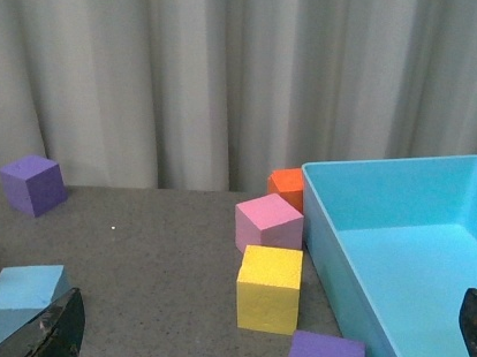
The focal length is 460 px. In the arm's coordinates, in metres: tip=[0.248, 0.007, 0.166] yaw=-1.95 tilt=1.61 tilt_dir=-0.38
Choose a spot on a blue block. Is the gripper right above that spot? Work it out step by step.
Blue block: at (25, 290)
Spot straight below the gripper: below the picture
Gap right in the picture ~ -0.199 m
Gap up in the picture ~ 0.256 m
Picture right, in the arm's axes = (cos(yaw), sin(yaw)) = (cos(-1.95), sin(-1.95)) = (-0.370, -0.929)
Picture up, in the arm's axes = (-sin(yaw), cos(yaw)) = (0.929, -0.370)
Move = gap right * picture right + gap up * picture up = -0.199 * (-0.370, -0.929) + 0.256 * (0.929, -0.370) = (0.311, 0.090) m
Target = tip + move = (0.248, 0.007) + (0.311, 0.090) = (0.559, 0.097) m
Length of the move = sqrt(0.311**2 + 0.090**2) = 0.324 m
Lined up (within 0.02 m)? 0.324 >= 0.02, so no
